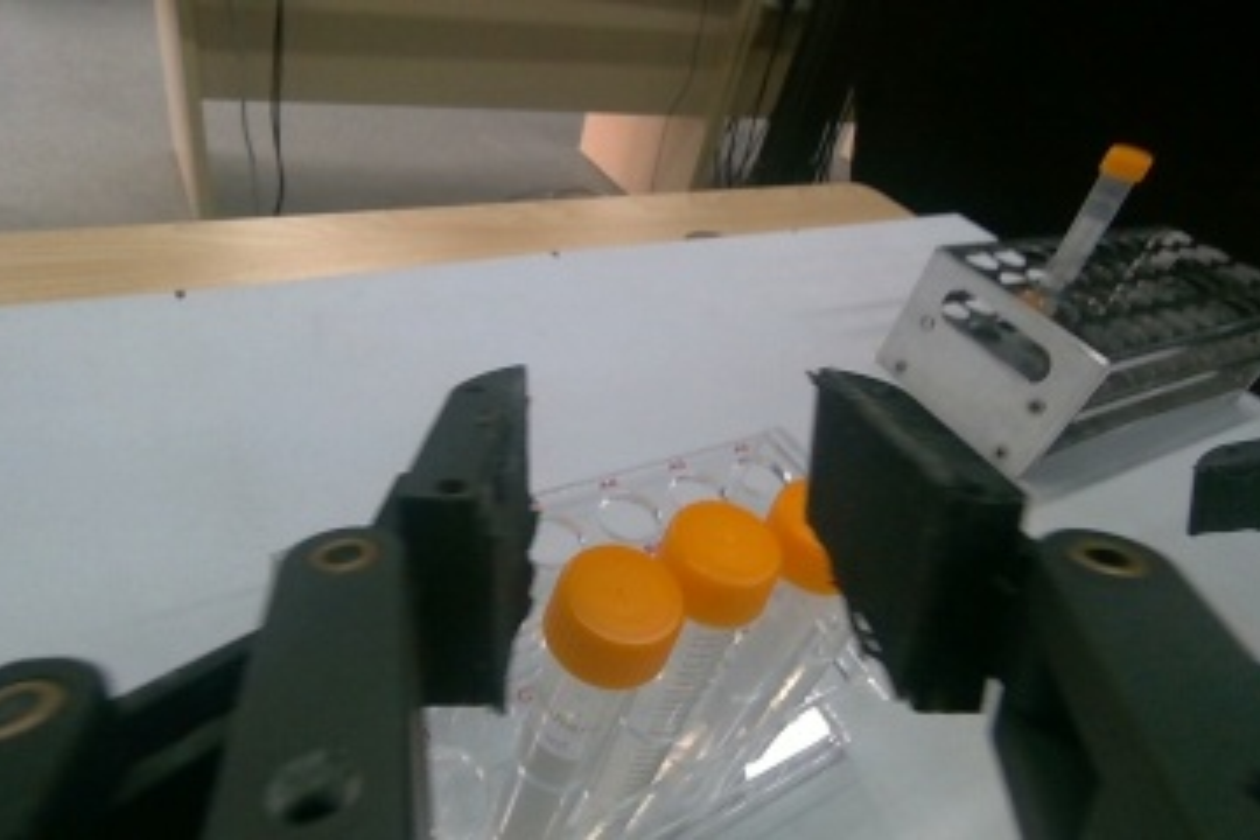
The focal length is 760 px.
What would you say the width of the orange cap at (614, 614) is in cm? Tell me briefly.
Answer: Probably around 2.0 cm.
